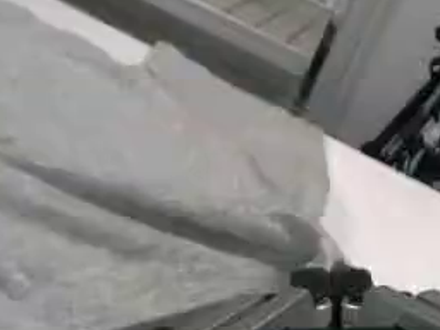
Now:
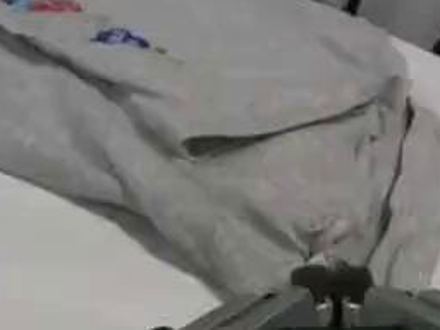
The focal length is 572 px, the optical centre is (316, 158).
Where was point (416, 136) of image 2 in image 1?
hidden
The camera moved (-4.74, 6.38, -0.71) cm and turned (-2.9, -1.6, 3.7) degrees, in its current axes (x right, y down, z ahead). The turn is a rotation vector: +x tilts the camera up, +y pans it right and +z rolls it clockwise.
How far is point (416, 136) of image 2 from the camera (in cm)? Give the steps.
In image 1: hidden, so can't triangulate
Depth by eye ~ 36.7 cm
